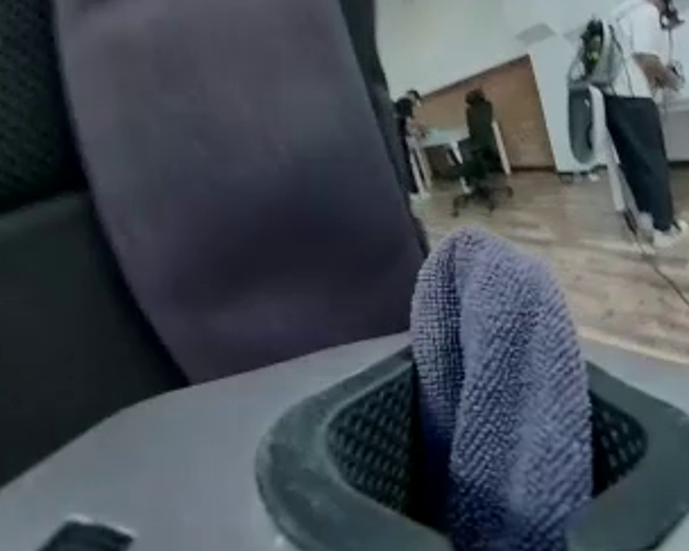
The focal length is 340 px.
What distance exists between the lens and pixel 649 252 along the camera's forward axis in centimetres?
136.1

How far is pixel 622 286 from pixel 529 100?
2.674 m

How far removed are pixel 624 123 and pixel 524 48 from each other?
2.155 m

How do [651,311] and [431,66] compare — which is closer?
[651,311]

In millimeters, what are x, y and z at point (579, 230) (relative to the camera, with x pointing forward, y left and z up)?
(1944, -1541, 227)

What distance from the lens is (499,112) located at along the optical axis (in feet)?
11.317

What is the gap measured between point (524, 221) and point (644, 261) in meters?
1.201

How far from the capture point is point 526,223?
2.394m

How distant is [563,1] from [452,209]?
7.805ft

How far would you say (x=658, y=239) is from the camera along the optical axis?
1333 mm

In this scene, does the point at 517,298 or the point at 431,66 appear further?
the point at 431,66

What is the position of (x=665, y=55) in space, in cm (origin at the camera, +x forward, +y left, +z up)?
(96.8, -157.8, 104.8)

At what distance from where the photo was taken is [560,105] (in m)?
2.566

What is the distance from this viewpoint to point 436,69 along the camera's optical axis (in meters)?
3.922

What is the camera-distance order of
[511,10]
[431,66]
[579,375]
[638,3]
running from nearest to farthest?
1. [579,375]
2. [638,3]
3. [511,10]
4. [431,66]

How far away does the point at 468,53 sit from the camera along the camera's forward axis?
10.842ft

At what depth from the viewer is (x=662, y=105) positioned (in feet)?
3.865

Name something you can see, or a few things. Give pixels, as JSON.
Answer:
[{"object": "backpack", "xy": [91, 39]}, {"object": "cloth", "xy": [497, 434]}]
